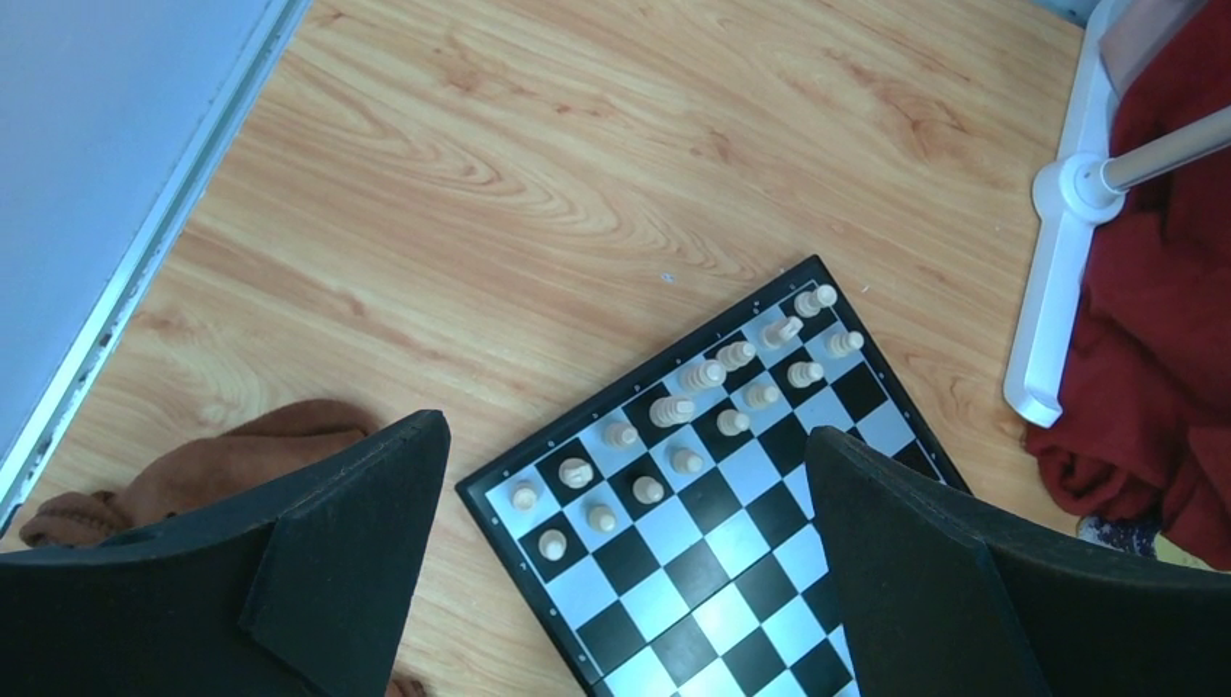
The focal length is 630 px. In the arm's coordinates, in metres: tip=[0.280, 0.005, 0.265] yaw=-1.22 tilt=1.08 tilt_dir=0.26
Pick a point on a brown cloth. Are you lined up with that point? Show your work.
Brown cloth: at (288, 439)
Spot straight below the gripper: (558, 460)
Offset right in the image ≈ -0.147 m
Offset up in the image ≈ 0.006 m
Image right, in the arm's axes = (cos(yaw), sin(yaw)) = (cos(-1.22), sin(-1.22)) = (0.344, -0.939)
Image up, in the arm's axes = (-sin(yaw), cos(yaw)) = (0.939, 0.344)
Move = offset right * image right + offset up * image up = -0.147 * (0.344, -0.939) + 0.006 * (0.939, 0.344) = (-0.045, 0.140) m
Target = tip + move = (0.280, 0.005) + (-0.045, 0.140) = (0.235, 0.145) m
Length of the move = sqrt((-0.045)^2 + 0.140^2) = 0.147 m
Lined up (within 0.02 m)? 0.147 >= 0.02, so no
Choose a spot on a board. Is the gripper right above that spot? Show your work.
Board: at (685, 609)
Spot straight below the gripper: (558, 460)
Offset right in the image ≈ 0.081 m
Offset up in the image ≈ -0.087 m
Image right, in the arm's axes = (cos(yaw), sin(yaw)) = (cos(-1.22), sin(-1.22)) = (0.344, -0.939)
Image up, in the arm's axes = (-sin(yaw), cos(yaw)) = (0.939, 0.344)
Move = offset right * image right + offset up * image up = 0.081 * (0.344, -0.939) + (-0.087) * (0.939, 0.344) = (-0.054, -0.106) m
Target = tip + move = (0.280, 0.005) + (-0.054, -0.106) = (0.226, -0.101) m
Length of the move = sqrt((-0.054)^2 + (-0.106)^2) = 0.119 m
Lined up (within 0.02 m)? 0.119 >= 0.02, so no
